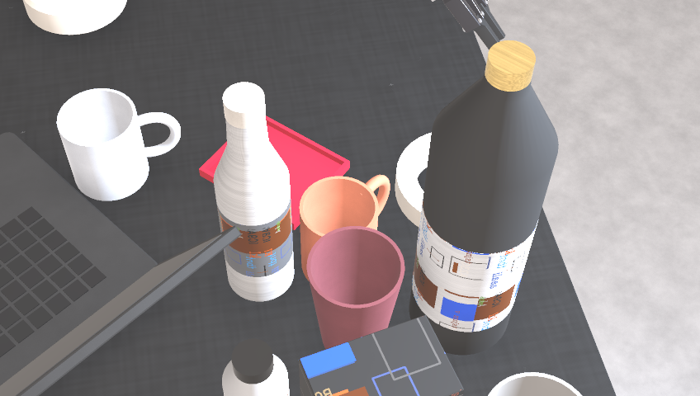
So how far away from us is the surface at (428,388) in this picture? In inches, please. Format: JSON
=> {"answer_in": 25.6}
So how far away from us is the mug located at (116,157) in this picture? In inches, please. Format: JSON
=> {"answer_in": 34.8}
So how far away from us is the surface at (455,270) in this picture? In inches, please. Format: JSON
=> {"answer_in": 29.0}
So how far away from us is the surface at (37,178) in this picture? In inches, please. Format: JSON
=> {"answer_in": 36.5}
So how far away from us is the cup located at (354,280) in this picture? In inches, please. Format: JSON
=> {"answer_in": 32.5}
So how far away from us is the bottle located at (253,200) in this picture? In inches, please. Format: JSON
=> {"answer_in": 29.5}
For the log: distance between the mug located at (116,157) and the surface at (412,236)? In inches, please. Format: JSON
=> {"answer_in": 11.0}
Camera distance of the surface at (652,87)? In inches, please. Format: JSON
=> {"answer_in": 92.0}
